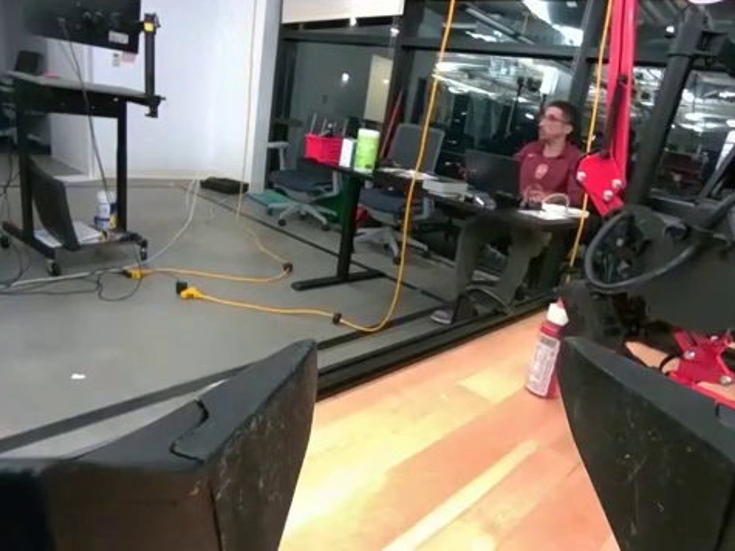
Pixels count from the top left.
**Am I to the right of the red bottle, meaning I should slide left? Answer in JSON.**
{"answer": false}

**Looking at this photo, what's the depth of the red bottle (centimetres)? Answer in JSON.**
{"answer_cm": 51.4}

**Robot, how far up or down in your own frame do you need to shift to line up with the red bottle (centimetres)? Answer in JSON. Count up as positive.**
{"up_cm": -22.5}

